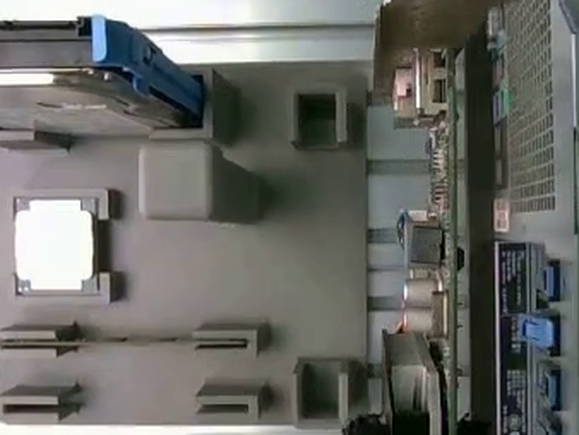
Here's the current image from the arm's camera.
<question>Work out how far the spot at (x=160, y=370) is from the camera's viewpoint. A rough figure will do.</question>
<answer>40 centimetres</answer>
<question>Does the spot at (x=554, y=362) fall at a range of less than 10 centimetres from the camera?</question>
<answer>no</answer>
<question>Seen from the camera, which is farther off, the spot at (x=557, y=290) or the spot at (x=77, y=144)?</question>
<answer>the spot at (x=77, y=144)</answer>
